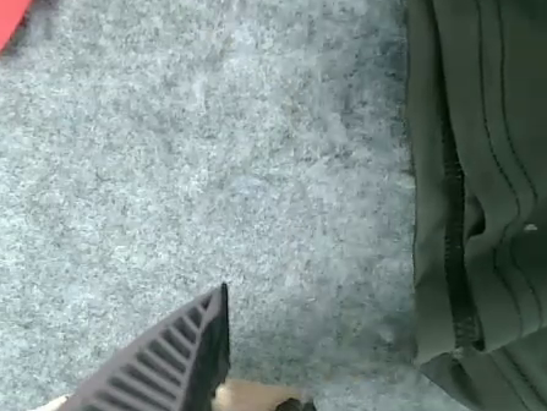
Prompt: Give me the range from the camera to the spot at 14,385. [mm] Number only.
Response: 215

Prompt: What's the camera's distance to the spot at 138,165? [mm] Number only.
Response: 175

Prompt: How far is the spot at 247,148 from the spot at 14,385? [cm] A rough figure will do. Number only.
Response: 13

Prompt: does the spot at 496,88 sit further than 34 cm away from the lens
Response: no

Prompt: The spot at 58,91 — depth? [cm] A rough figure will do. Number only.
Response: 16

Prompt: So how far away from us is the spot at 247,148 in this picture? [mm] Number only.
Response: 174

